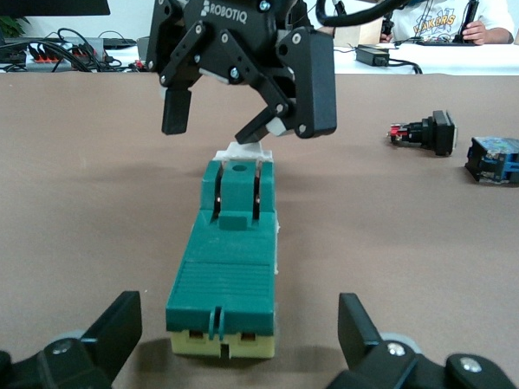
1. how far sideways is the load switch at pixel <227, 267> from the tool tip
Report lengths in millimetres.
4 mm left
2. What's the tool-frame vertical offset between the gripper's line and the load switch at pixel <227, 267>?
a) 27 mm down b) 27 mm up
b)
